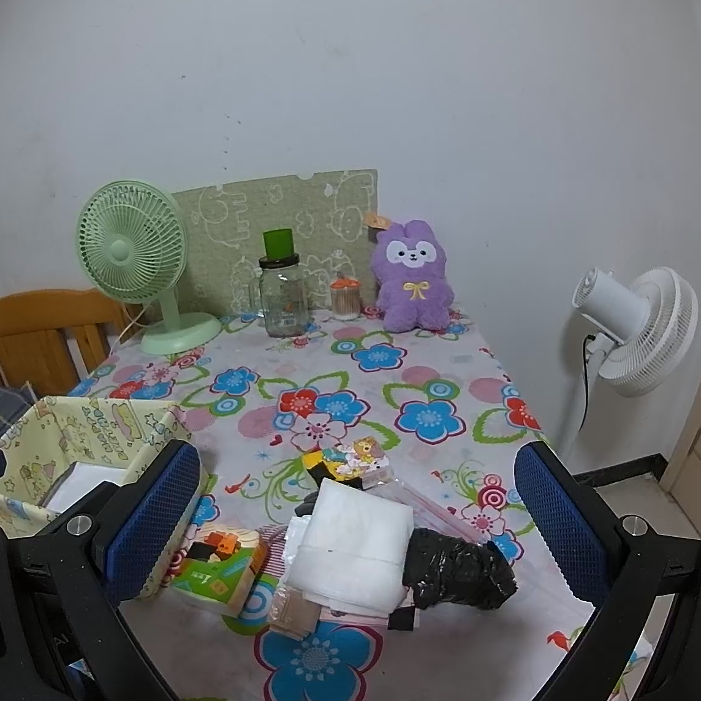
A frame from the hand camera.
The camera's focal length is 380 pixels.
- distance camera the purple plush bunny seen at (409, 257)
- 26.1 inches
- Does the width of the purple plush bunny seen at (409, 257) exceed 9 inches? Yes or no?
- no
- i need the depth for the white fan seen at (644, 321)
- 23.3 inches
